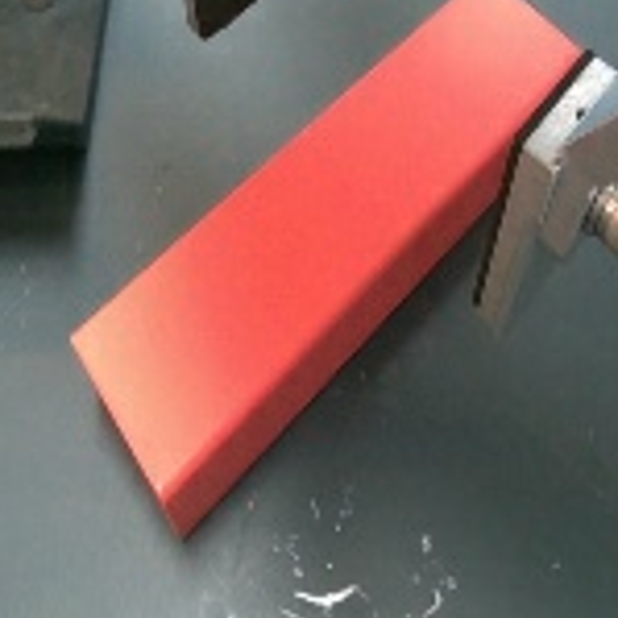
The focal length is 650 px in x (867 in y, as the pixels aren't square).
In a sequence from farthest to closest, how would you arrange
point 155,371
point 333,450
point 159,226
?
1. point 159,226
2. point 333,450
3. point 155,371

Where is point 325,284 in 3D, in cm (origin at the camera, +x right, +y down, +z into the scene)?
(0.4, -0.5, 15.8)

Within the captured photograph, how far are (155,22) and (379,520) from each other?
152mm

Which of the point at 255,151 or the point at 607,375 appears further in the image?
the point at 255,151

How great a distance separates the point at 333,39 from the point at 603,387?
123 mm

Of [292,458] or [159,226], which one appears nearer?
[292,458]

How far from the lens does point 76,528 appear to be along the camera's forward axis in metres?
0.163

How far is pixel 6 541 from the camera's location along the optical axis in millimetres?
162

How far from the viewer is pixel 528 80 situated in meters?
0.182

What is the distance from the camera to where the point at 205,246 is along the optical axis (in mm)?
162

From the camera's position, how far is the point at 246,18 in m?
0.229

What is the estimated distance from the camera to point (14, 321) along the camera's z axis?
0.184 m

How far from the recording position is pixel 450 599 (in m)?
0.155

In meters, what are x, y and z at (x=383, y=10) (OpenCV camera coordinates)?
(0.027, -0.082, 0.230)

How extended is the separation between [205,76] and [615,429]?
15.1 centimetres

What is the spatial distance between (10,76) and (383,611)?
0.555ft

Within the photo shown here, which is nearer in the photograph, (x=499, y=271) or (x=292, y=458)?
(x=499, y=271)

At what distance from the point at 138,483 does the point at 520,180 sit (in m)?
0.109

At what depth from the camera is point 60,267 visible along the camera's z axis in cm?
19.1

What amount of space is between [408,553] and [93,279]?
0.344 feet

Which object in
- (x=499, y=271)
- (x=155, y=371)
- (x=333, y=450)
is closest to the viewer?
(x=499, y=271)

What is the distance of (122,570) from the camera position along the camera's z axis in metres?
0.159

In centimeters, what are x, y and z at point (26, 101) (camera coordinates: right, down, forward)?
(-9.0, -5.0, 20.5)
